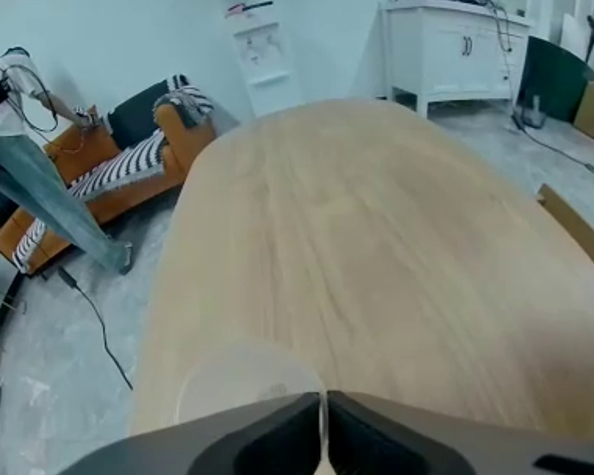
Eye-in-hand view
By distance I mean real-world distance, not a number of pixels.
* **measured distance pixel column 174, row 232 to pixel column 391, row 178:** 30.6cm
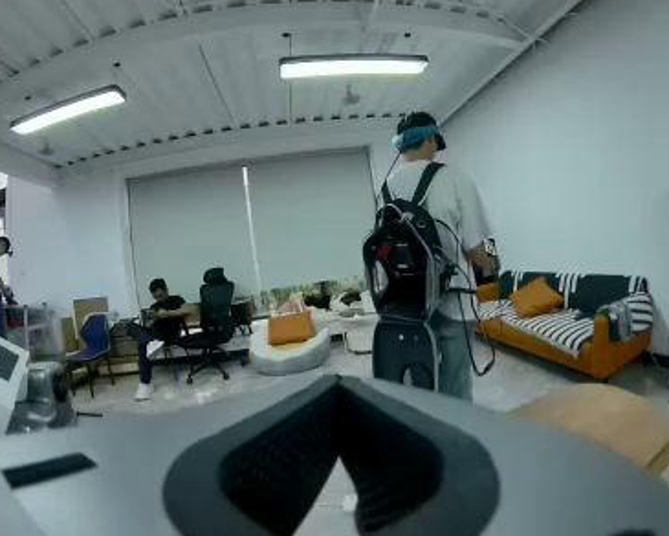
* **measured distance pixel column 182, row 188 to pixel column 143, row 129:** 87.1cm
